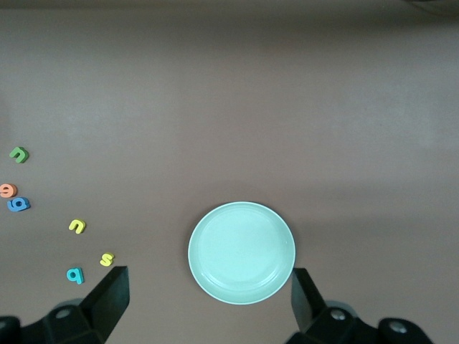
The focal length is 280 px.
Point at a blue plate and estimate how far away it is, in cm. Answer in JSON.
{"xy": [241, 249], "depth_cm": 53.4}
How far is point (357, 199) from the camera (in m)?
0.533
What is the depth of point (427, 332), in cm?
56.0
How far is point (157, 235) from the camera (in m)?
0.531
